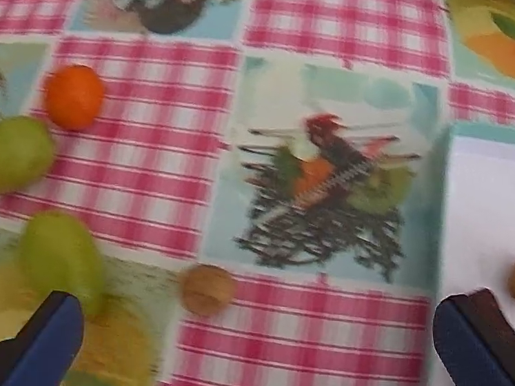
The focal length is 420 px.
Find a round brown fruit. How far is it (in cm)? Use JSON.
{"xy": [208, 289], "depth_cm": 17.1}
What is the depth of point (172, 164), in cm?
21.6
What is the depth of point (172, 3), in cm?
25.2
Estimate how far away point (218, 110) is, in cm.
22.5
